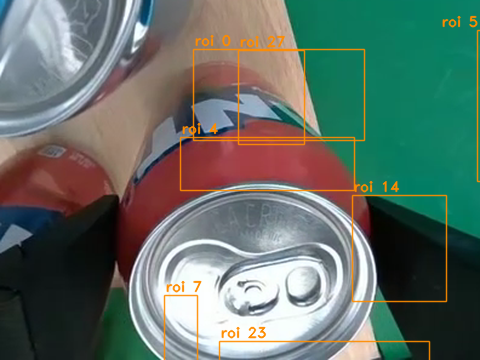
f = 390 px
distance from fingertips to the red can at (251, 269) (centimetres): 2.6
